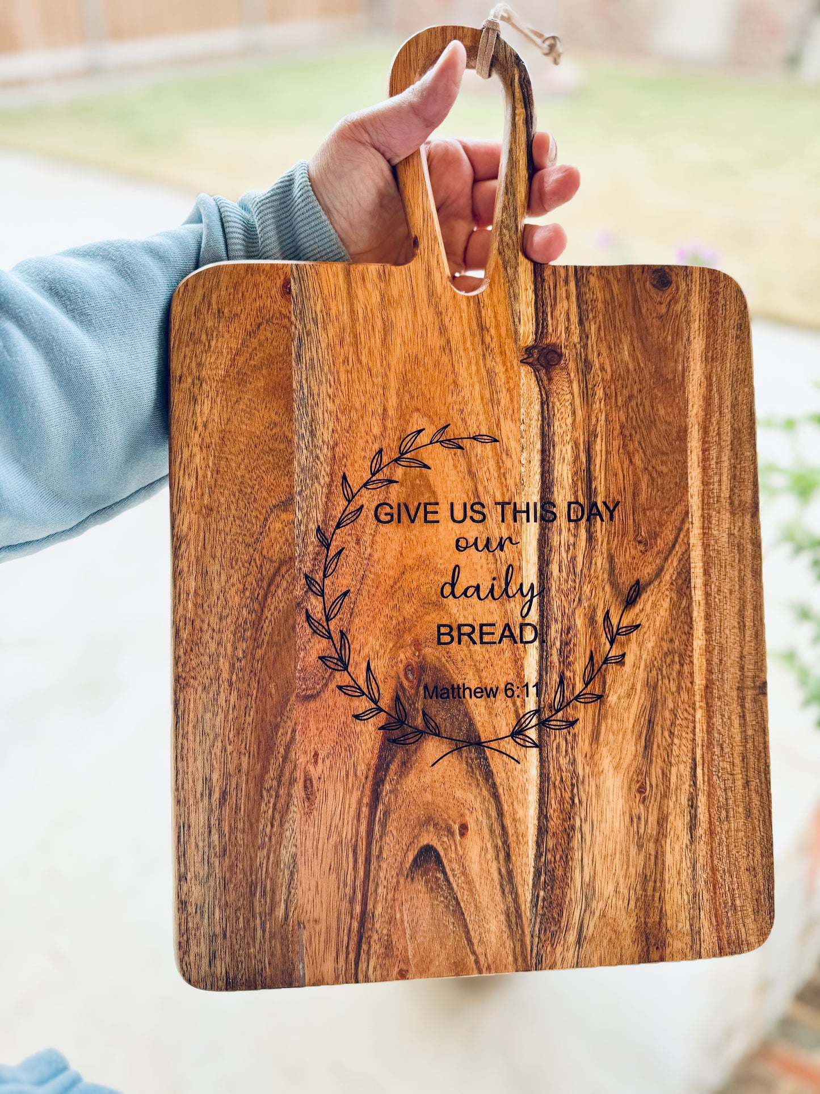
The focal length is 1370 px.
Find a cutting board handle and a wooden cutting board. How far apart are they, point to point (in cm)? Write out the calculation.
Cutting board handle: at (511, 153), depth: about 61.9 cm
Wooden cutting board: at (466, 612), depth: about 62.4 cm
Gap in the image plane: about 20.8 cm
Depth gap = 62.4 - 61.9 = 0.5 cm
Distance = sqrt(gap in the image plane^2 + depth gap^2) = sqrt(20.8^2 + 0.5^2) = 20.8 cm
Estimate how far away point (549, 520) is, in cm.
62.7
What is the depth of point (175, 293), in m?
0.61
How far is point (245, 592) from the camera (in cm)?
61.3
